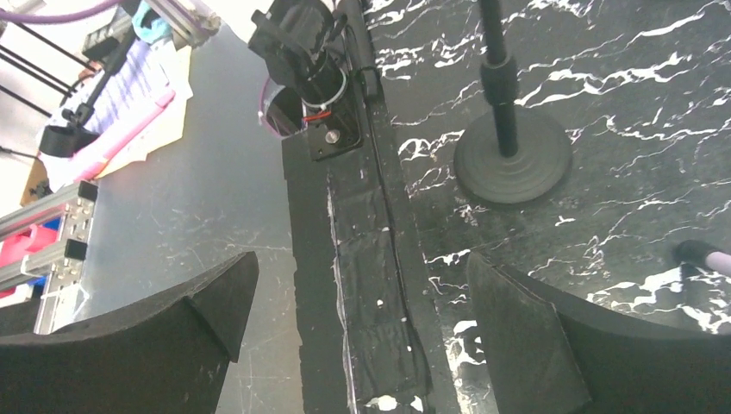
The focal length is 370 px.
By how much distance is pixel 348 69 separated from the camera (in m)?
0.501

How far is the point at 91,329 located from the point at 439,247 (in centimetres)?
32.3

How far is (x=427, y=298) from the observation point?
358 mm

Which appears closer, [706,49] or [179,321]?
[179,321]

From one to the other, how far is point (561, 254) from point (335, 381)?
0.786ft

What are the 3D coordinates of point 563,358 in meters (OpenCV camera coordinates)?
(0.041, 0.031, 0.077)

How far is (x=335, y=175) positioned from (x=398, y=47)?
0.191m

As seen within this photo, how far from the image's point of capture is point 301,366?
0.379 meters

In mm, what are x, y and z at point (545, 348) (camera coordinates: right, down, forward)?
(41, 31, 85)

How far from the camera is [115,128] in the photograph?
654 mm

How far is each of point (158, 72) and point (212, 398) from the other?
75.0 cm

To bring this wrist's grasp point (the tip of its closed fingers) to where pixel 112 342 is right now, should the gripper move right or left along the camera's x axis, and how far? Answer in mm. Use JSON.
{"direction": "left", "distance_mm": 36}

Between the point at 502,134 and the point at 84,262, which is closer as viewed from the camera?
the point at 502,134

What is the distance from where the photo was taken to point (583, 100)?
0.366 m

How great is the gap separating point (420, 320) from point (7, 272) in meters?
0.706

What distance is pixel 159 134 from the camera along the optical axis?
62.7 centimetres

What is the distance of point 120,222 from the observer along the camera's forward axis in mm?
587

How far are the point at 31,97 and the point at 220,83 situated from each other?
2.129 m

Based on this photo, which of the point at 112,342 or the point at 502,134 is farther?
the point at 502,134

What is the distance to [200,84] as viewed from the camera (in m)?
0.636

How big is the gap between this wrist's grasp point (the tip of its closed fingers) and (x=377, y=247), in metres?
0.250

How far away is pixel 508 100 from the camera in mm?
278

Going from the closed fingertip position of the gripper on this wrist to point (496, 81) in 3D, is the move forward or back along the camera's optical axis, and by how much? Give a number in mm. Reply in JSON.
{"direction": "forward", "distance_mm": 109}

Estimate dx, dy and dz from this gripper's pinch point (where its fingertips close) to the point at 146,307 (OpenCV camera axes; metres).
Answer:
(-0.045, 0.005, -0.061)

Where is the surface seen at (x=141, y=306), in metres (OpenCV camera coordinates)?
(-0.054, 0.023, 0.088)

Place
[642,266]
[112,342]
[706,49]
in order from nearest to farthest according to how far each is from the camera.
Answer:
[112,342] < [642,266] < [706,49]

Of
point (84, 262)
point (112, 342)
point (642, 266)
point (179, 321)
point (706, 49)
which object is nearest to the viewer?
point (112, 342)
